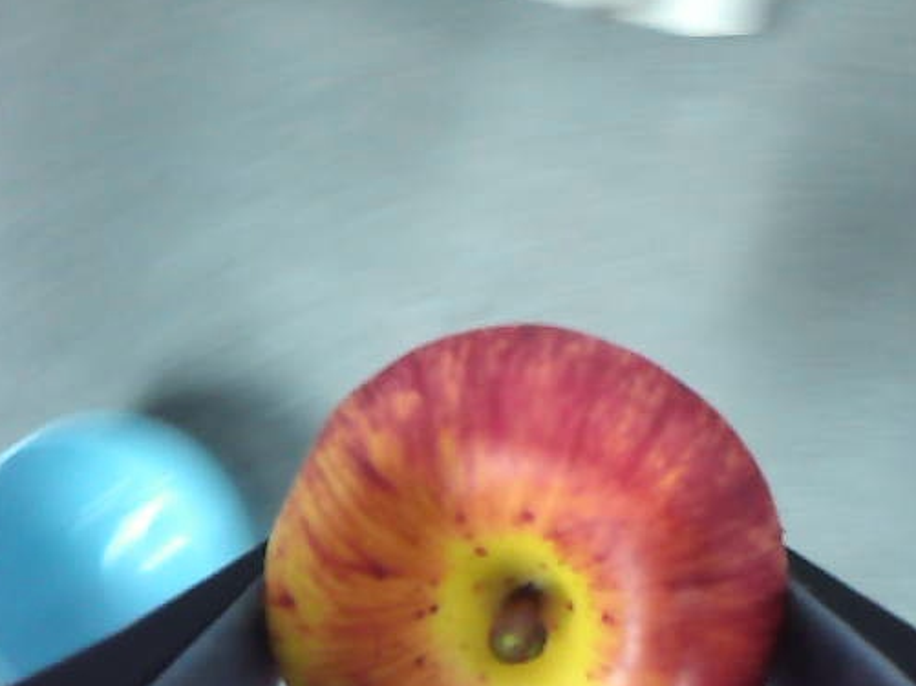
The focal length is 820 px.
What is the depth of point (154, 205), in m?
0.375
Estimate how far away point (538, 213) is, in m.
0.346
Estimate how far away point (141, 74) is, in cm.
37.8
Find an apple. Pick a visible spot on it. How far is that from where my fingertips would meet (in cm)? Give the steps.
Where the fingertips would meet: at (527, 555), depth ≈ 13.4 cm
Apple: at (523, 573), depth ≈ 9.6 cm
Ahead = object depth − fingertip depth = 9.6 − 13.4 = -3.8 cm
Right of the fingertips ≈ 0.0 cm
Down from the fingertips ≈ -0.5 cm
Total distance = √(ahead² + right² + down²) = √((-3.8)² + 0.0² + (-0.5)²) = 3.8 cm
